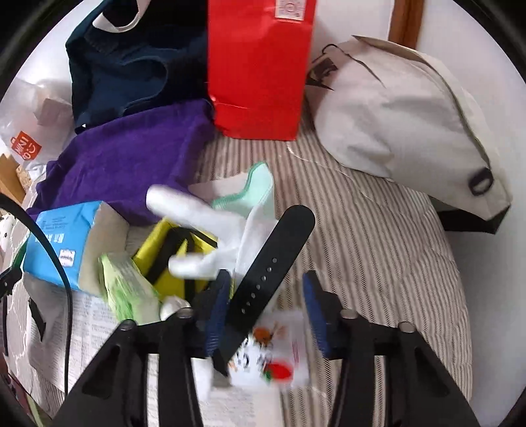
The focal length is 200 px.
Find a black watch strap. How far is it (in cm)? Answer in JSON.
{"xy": [280, 251], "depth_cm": 11.4}
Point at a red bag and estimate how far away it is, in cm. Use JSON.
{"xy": [278, 54], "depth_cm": 15.6}
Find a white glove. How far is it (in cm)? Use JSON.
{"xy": [242, 237], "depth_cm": 12.8}
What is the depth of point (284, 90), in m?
0.196
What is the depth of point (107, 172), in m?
0.235
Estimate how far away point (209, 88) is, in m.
0.201
